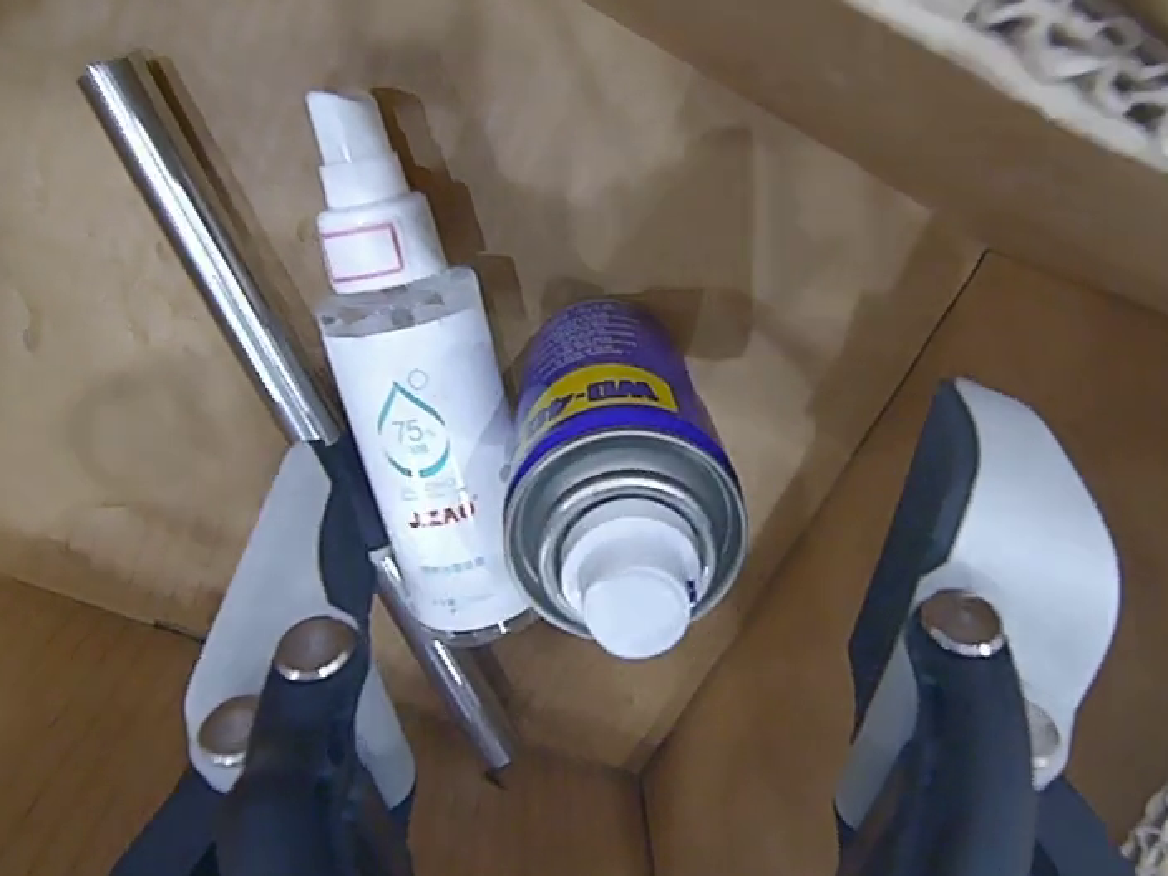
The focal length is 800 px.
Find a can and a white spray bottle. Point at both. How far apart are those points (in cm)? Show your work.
Can: at (627, 525), depth: about 13.9 cm
White spray bottle: at (407, 330), depth: about 18.3 cm
Gap across the image: about 6.4 cm
Depth gap = 18.3 - 13.9 = 4.4 cm
Distance = sqrt(gap across the image^2 + depth gap^2) = sqrt(6.4^2 + 4.4^2) = 7.8 cm
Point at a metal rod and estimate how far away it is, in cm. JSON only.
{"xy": [133, 105], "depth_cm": 18.3}
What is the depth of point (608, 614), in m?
0.134
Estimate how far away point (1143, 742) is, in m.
0.129
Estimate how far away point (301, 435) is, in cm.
21.7
